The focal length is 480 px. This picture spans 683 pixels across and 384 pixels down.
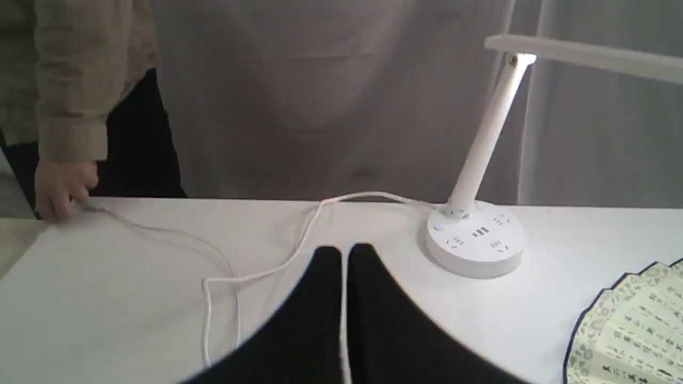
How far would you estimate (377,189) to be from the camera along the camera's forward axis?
5.619 ft

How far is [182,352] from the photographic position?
60.6 cm

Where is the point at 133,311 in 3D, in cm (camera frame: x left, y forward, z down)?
(27.9, 66.8, 20.3)

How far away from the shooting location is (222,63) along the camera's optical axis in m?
1.595

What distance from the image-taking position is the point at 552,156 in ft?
4.748

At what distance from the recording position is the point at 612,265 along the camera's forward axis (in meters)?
0.704

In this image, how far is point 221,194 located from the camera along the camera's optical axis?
71.78 inches

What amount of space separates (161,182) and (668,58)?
37.59 inches

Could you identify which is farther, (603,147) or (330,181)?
(330,181)

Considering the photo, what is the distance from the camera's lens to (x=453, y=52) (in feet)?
4.808

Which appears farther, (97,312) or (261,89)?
(261,89)

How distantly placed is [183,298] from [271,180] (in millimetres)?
1092

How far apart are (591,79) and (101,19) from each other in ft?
4.030

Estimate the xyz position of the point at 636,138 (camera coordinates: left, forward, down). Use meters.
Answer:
(-0.874, 1.408, -0.072)

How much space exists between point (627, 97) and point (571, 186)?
0.992ft

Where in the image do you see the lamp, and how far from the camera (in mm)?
(480,160), 675 mm

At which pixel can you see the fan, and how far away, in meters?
(635, 330), 0.602 meters

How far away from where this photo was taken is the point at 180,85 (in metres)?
1.649

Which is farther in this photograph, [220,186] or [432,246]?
[220,186]
